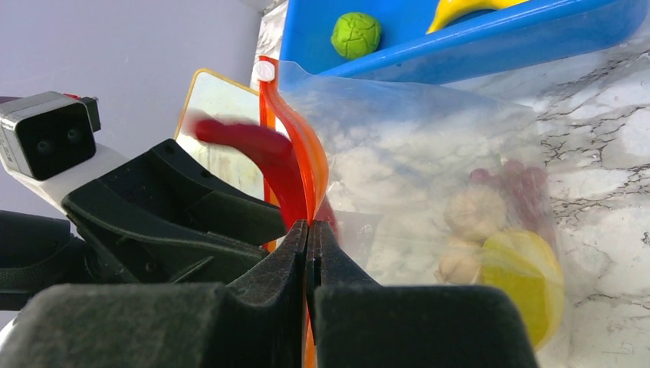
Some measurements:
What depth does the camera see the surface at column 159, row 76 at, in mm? Depth: 708 millimetres.
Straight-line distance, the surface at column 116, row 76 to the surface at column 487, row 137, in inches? About 27.0 inches.
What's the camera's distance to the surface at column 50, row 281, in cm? I'd say 23.5 centimetres.
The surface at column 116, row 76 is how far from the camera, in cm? It's roughly 65.6 centimetres from the lens.
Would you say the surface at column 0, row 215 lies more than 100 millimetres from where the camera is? yes
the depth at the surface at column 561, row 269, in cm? Maybe 28.6 centimetres.
